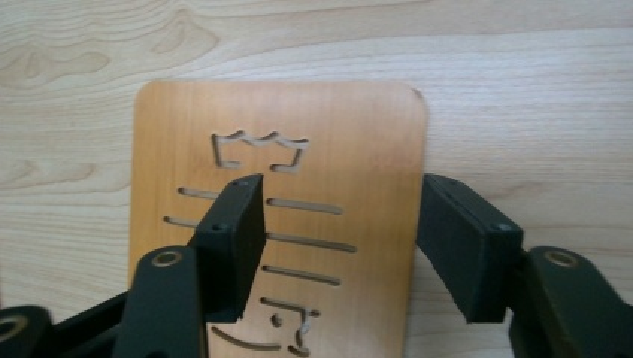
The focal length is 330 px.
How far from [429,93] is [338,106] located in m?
0.036

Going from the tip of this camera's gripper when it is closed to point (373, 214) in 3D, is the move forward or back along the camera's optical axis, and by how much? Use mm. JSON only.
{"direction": "forward", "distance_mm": 20}

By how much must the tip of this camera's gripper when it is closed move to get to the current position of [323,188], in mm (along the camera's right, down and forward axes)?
(-6, -2, 26)

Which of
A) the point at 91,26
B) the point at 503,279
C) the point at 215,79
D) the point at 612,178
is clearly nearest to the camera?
the point at 503,279

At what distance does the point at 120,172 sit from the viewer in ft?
0.565

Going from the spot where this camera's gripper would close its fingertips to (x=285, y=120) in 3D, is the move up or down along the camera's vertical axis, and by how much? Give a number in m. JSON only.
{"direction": "up", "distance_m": 0.032}

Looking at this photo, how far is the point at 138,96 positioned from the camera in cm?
16.5

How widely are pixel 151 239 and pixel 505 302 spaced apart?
159mm

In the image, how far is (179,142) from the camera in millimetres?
159

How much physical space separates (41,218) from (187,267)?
18.7cm

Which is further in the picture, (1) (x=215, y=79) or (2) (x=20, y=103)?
(2) (x=20, y=103)

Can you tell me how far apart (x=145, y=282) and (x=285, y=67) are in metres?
0.107

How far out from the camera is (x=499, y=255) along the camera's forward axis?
0.225 ft

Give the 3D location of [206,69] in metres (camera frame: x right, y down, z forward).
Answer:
(-0.052, -0.052, 0.153)

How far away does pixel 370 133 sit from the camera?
0.131 meters

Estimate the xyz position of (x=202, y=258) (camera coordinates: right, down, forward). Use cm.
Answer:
(-2.6, 1.8, 7.4)

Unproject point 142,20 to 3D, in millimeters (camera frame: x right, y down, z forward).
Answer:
(-88, -80, 163)

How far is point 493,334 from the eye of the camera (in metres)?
0.121

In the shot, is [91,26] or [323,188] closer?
[323,188]

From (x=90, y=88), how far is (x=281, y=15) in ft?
0.380

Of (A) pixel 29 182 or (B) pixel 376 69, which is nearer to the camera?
(B) pixel 376 69

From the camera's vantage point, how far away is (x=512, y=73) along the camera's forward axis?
11.6 cm

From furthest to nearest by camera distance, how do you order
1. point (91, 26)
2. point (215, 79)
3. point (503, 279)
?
point (91, 26)
point (215, 79)
point (503, 279)

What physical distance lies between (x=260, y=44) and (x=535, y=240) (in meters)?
0.136

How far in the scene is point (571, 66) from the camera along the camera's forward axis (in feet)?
0.362

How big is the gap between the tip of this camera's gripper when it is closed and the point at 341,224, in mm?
27

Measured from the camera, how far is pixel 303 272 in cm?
14.3
